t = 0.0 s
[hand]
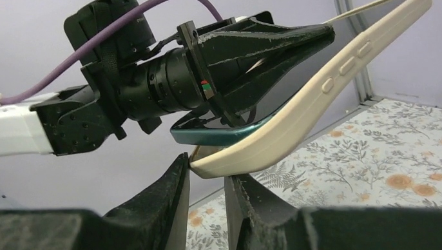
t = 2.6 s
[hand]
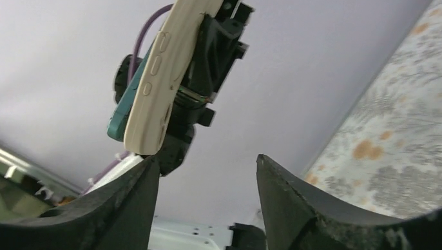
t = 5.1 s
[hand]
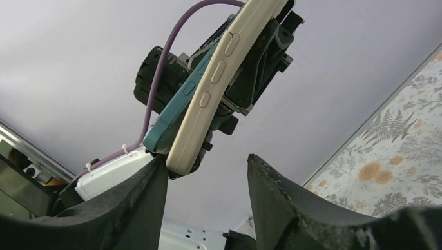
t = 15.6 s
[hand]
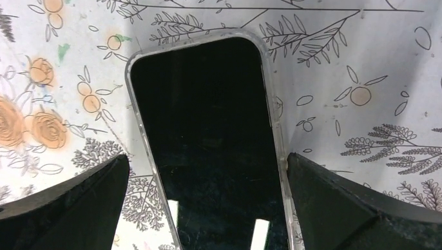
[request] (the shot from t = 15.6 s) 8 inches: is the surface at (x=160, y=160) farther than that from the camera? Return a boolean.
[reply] False
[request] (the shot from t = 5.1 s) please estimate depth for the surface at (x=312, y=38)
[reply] Around 28.0 inches
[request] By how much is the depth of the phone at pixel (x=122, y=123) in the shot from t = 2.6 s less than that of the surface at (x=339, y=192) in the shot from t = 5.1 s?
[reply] 17.1 inches
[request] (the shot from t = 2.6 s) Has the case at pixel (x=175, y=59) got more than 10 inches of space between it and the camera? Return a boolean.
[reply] False
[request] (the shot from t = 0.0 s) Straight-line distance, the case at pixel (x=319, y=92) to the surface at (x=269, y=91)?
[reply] Around 2.9 inches
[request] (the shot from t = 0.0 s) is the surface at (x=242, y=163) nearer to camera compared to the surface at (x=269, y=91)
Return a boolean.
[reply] True
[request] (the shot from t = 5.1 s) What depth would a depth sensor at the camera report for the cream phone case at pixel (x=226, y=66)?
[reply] Around 5.6 inches
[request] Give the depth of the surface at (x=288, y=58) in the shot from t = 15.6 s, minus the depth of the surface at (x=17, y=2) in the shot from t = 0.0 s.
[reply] -15.7 inches
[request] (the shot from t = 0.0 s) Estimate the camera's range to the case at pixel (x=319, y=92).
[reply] Around 4.4 inches
